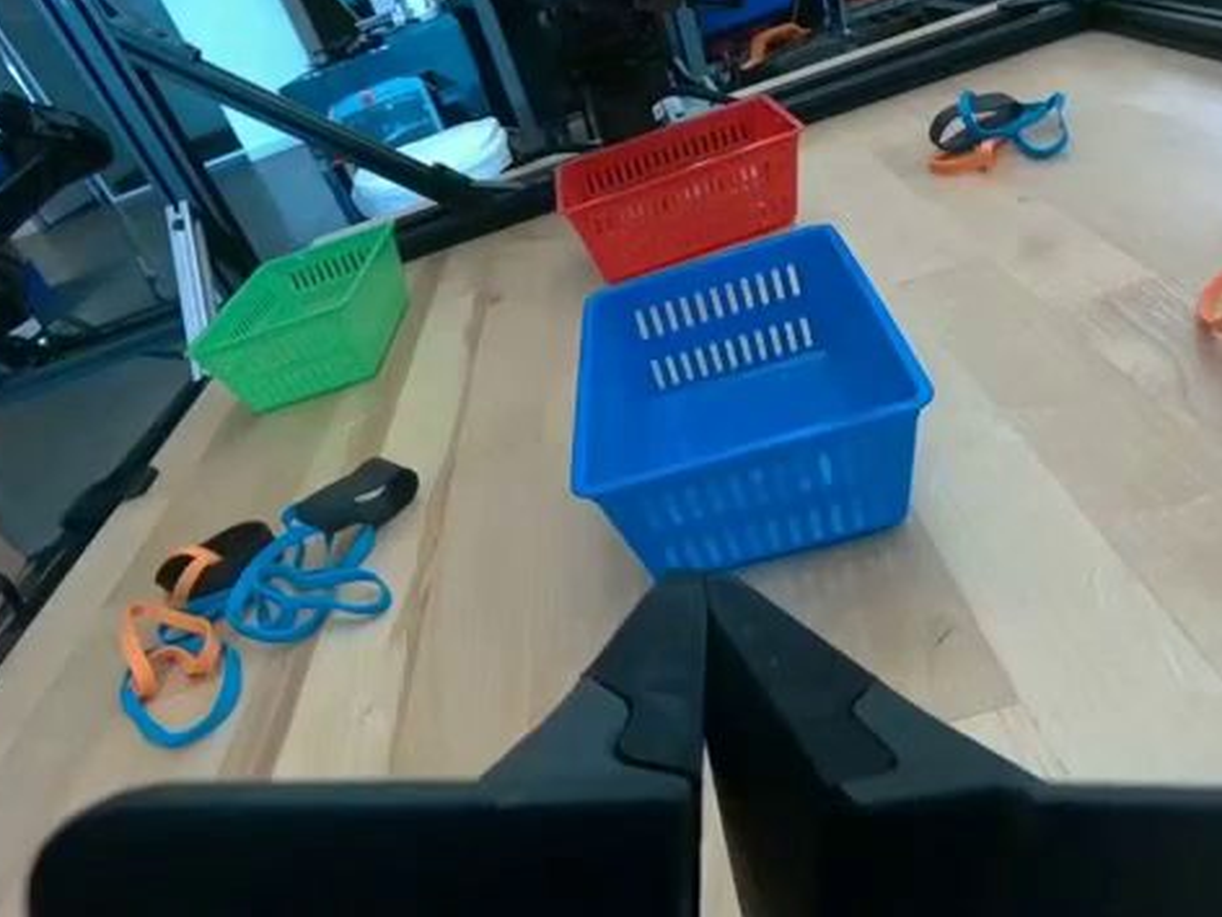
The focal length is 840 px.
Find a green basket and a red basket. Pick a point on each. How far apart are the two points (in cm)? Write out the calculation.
Green basket: pixel (293, 345), depth ≈ 51.2 cm
Red basket: pixel (679, 192), depth ≈ 49.5 cm
Difference in the image plane ≈ 25.1 cm
Depth difference = 51.2 - 49.5 = 1.7 cm
Total distance = sqrt(difference in the image plane^2 + depth difference^2) = sqrt(25.1^2 + 1.7^2) = 25.2 cm
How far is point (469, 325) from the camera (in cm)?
55.9
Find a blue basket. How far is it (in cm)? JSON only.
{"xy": [754, 384], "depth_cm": 38.2}
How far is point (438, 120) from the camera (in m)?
2.567
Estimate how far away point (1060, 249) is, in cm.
39.7
